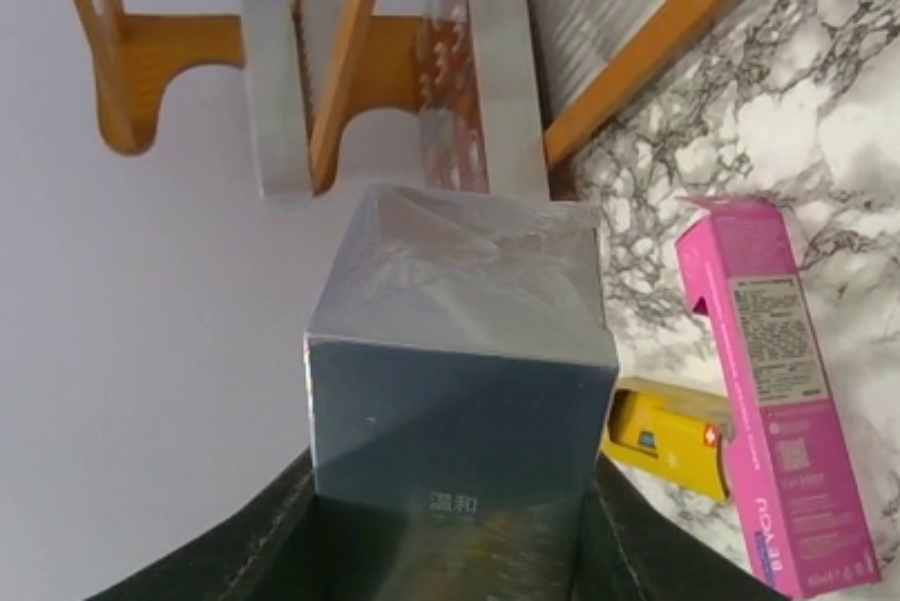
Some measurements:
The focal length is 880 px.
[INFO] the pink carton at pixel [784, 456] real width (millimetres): 41
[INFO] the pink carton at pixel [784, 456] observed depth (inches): 13.5
